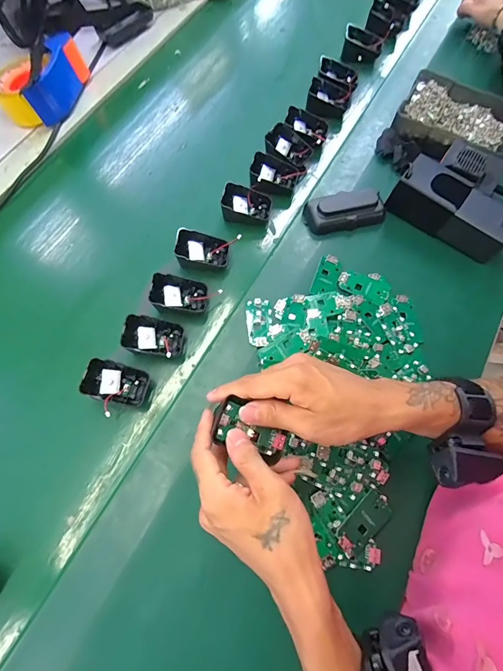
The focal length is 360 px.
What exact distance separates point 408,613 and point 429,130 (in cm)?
59.6

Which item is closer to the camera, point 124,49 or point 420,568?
point 420,568

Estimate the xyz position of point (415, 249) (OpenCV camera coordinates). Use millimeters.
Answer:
(229, -120, 512)

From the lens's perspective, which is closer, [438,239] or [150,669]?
[150,669]

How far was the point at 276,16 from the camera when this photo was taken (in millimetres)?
722

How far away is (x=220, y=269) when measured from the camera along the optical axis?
48.5cm

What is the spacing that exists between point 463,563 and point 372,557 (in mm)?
94

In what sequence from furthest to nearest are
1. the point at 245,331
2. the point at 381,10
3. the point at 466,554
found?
the point at 381,10 > the point at 245,331 > the point at 466,554

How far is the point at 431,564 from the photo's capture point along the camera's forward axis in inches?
13.10

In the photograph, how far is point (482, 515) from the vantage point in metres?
0.306

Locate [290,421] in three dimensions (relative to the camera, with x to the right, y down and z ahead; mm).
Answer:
(32, 71, 302)

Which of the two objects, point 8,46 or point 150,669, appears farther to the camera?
point 8,46

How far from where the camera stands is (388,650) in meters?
0.253

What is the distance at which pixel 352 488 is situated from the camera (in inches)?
14.74

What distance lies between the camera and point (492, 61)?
2.110 feet

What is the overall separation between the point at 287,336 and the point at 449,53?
677 millimetres

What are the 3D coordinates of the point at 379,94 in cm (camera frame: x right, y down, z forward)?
(21.5, -40.5, 61.2)

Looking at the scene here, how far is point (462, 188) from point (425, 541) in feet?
1.378

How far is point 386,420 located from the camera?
0.989 feet

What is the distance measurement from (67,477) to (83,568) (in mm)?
120

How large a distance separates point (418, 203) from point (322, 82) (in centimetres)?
28.0

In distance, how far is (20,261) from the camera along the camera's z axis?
20.30 inches

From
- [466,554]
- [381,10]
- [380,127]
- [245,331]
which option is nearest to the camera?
[466,554]
